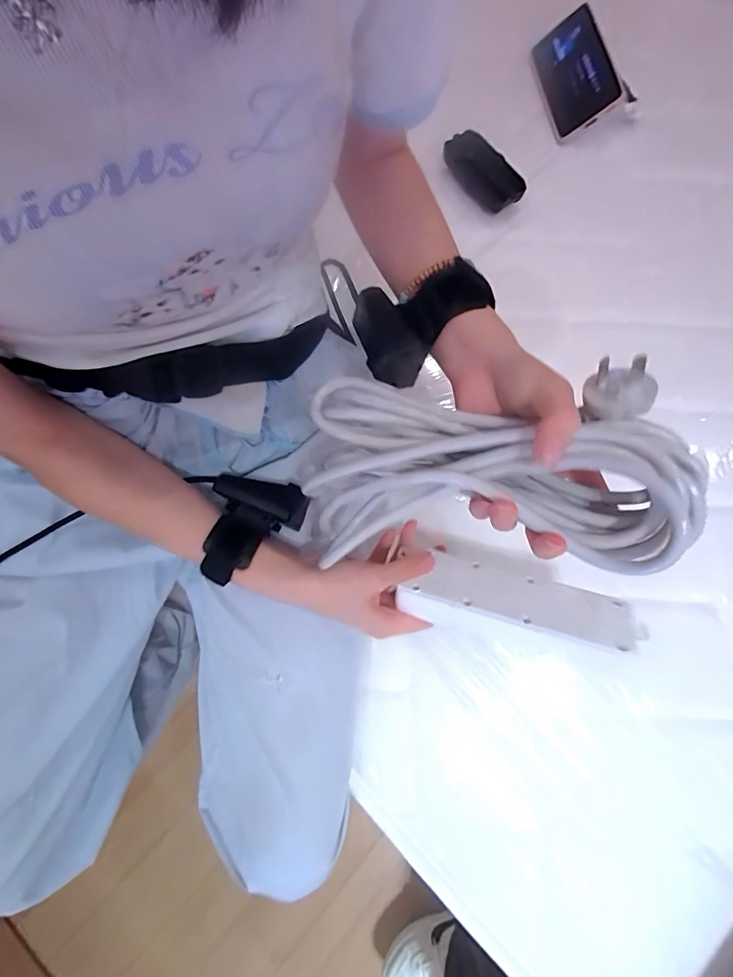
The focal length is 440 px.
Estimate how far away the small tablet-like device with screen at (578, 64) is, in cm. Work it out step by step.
Edge pixels: (552, 28), (593, 122)
Real size ≈ 13.3 cm
Apparent size = sqrt((593 - 552)^2 + (122 - 28)^2) = 103 px
Depth = focal length * real size / apparent size = 440 * 13.3 / 103 = 56.8 cm
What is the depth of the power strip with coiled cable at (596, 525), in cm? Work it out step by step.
Edge pixels: (301, 487), (707, 487)
Real size ≈ 25.7 cm
Apparent size = 707 - 301 = 406 px
Depth = focal length * real size / apparent size = 440 * 25.7 / 406 = 27.9 cm
